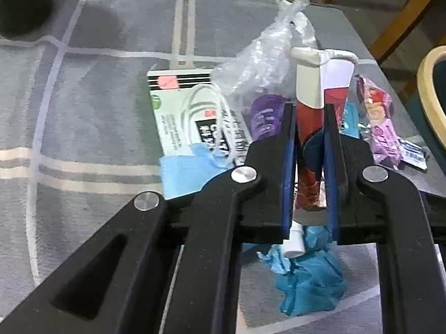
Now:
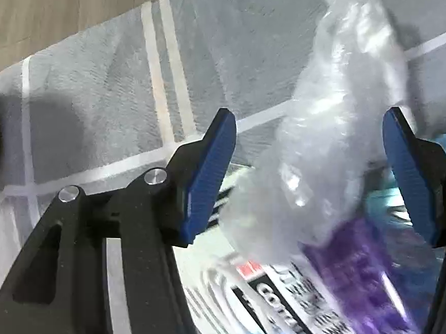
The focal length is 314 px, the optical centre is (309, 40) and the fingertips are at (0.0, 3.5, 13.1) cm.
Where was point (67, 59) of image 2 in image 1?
out of view
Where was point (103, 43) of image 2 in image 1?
out of view
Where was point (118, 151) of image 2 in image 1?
[141, 47]
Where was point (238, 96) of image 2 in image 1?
[223, 47]
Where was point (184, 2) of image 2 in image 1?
out of view
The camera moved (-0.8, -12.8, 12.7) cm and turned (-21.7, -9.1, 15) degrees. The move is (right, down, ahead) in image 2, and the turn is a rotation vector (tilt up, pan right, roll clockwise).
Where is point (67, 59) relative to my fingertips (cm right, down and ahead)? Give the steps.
In image 1: out of view, so can't triangulate
Estimated depth ≈ 17.7 cm
Right of the camera ≈ -17.5 cm
Down from the camera ≈ 1.4 cm
Offset = (right, down, depth) − fingertips = (-17.5, 1.4, 17.7) − (0.0, 3.5, 13.1) = (-17.5, -2.1, 4.6) cm
If I closed now, would that point be between the fingertips? no
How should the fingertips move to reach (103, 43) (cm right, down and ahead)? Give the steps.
In image 1: out of view, so can't triangulate
Estimated depth ≈ 18.7 cm
Right of the camera ≈ -14.6 cm
Down from the camera ≈ 0.3 cm
Offset = (right, down, depth) − fingertips = (-14.6, 0.3, 18.7) − (0.0, 3.5, 13.1) = (-14.6, -3.2, 5.6) cm
If I closed now, would that point be between the fingertips? no
